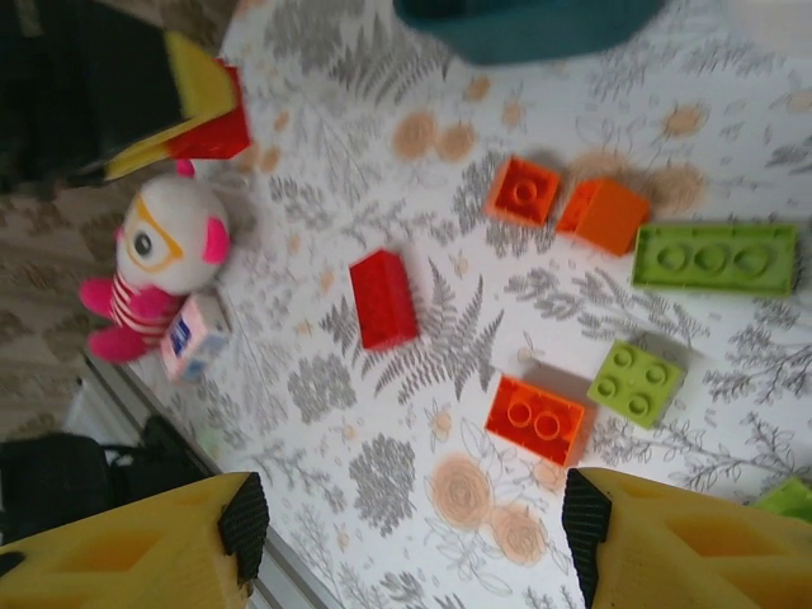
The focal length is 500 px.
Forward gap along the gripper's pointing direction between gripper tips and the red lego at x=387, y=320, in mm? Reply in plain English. Only counting the approach direction, the red lego at x=387, y=320 is forward of the fingertip plane by 217 mm.
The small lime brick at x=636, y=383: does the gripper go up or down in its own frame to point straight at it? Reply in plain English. For pointing at the small lime brick at x=636, y=383, the required vertical shift in the tool frame is down.
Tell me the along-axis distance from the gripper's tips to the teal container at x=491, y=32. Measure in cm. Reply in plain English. In the pointing direction, the distance still to close between the jaws and the teal container at x=491, y=32 is 23.7 cm.
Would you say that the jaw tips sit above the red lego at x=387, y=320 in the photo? No.
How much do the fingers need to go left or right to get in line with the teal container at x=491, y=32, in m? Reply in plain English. The left/right gap between the gripper fingers and the teal container at x=491, y=32 measures 0.045 m right.
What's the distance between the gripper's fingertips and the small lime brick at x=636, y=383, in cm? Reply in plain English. From the fingertips, the distance to the small lime brick at x=636, y=383 comes to 17.1 cm.
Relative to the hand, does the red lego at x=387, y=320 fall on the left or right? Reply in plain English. In this image, the red lego at x=387, y=320 sits on the gripper's left.
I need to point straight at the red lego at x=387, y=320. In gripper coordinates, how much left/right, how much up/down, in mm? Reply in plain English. To center the red lego at x=387, y=320 on the tool axis, the gripper moves 14 mm left and 74 mm down.
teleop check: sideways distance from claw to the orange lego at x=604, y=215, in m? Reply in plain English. Seen from the wrist camera, the orange lego at x=604, y=215 is offset from the fingertips by 0.098 m right.
